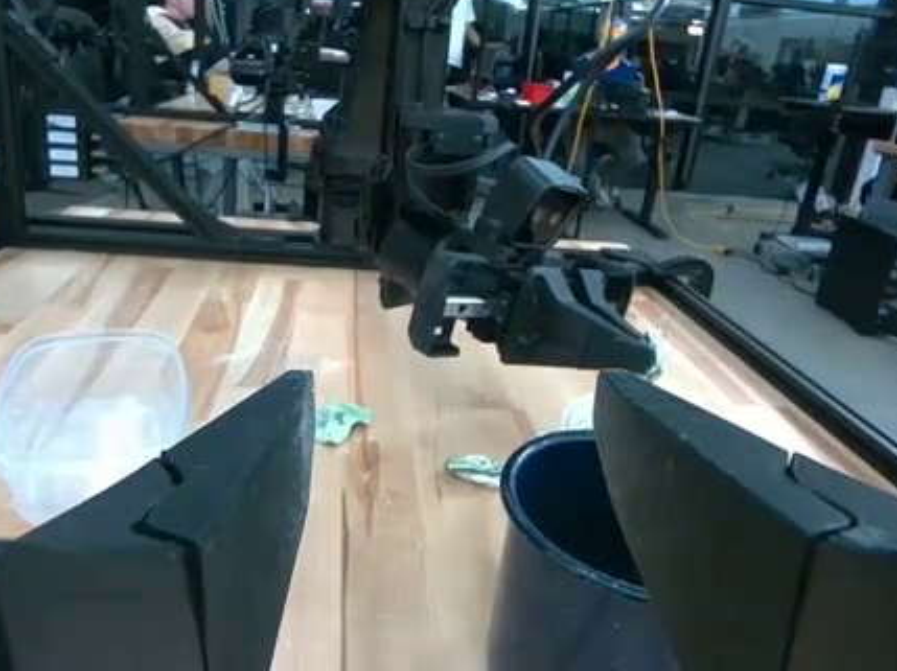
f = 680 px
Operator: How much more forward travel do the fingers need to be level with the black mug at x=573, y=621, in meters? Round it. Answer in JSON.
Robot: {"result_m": 0.04}
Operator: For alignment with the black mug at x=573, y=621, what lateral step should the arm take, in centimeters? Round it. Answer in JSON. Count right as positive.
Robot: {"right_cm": 4}
